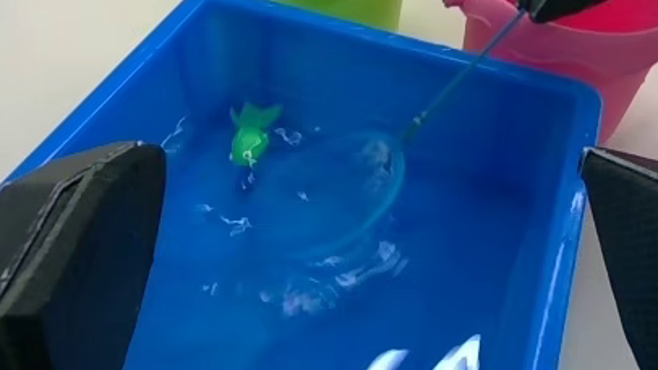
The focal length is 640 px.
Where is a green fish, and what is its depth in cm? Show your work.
Location: (255, 122)
Edge pixels: (254, 165), (256, 108)
Span in the image = sqrt((256 - 254)^2 + (165 - 108)^2) = 57 px
Actual span: about 3.0 cm
Distance = focal length * actual span / span in the image = 640 * 3.0 / 57 = 33.7 cm
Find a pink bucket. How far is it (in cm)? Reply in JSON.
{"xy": [611, 57], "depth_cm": 27.0}
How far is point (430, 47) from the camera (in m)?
0.276
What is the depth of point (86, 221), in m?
0.067
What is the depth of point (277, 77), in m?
0.310
